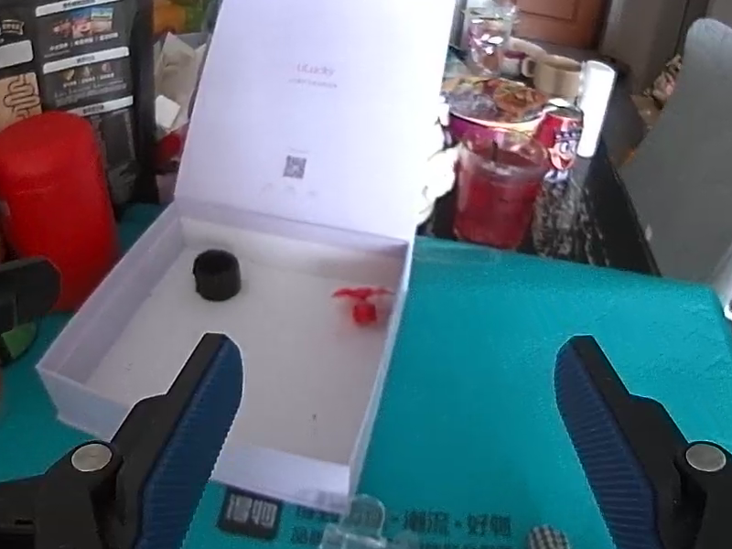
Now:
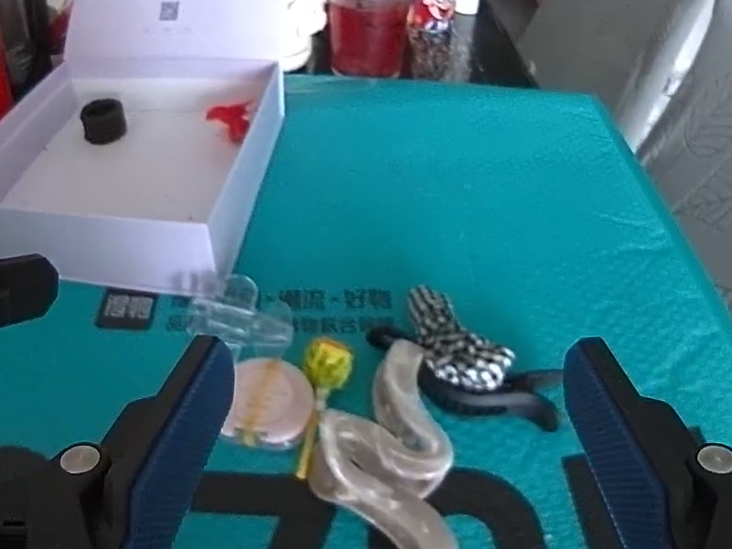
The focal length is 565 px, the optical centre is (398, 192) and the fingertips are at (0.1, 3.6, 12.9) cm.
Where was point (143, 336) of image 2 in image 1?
[267, 546]
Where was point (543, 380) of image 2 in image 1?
out of view
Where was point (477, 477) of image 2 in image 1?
out of view
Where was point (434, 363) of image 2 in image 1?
out of view
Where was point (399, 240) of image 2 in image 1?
[521, 460]
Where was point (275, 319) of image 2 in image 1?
[403, 548]
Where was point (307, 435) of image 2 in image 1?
out of view
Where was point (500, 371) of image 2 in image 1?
out of view
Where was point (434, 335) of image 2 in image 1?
out of view
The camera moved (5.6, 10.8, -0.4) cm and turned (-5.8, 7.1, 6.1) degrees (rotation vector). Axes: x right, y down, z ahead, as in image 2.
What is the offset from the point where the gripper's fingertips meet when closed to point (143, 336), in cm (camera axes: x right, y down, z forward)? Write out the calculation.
Same point in image 1: (267, 546)
Lens distortion: too large to triangulate
Depth: about 29.7 cm
Right of the camera: about -14.8 cm
Down from the camera: about 8.3 cm
From the fingertips = (right, down, depth) - fingertips = (-14.8, 8.3, 29.7) - (0.1, 3.6, 12.9) = (-14.9, 4.7, 16.8) cm
Would closing now pinch that exact spot? no
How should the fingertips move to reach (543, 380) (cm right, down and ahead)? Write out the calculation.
Same point in image 1: out of view, so can't triangulate
Depth: about 27.5 cm
Right of the camera: about 7.5 cm
Down from the camera: about 9.7 cm
From the fingertips = (right, down, depth) - fingertips = (7.5, 9.7, 27.5) - (0.1, 3.6, 12.9) = (7.4, 6.1, 14.6) cm
Would closing now pinch that exact spot? no
